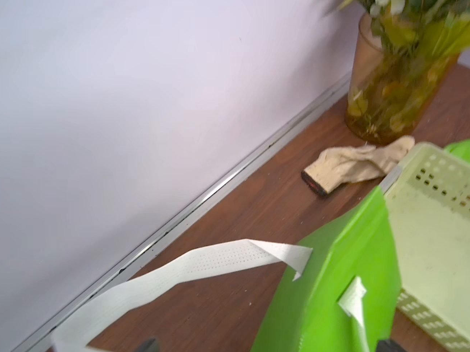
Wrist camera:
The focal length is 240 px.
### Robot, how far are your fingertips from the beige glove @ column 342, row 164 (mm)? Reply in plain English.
The distance from the fingertips to the beige glove @ column 342, row 164 is 402 millimeters.

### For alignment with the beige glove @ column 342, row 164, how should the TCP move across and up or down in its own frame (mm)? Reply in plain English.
To center the beige glove @ column 342, row 164 on the tool axis, the gripper moves 144 millimeters to the right and 55 millimeters down.

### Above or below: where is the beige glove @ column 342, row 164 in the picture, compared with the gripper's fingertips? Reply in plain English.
The beige glove @ column 342, row 164 appears above the gripper's fingertips in the picture.

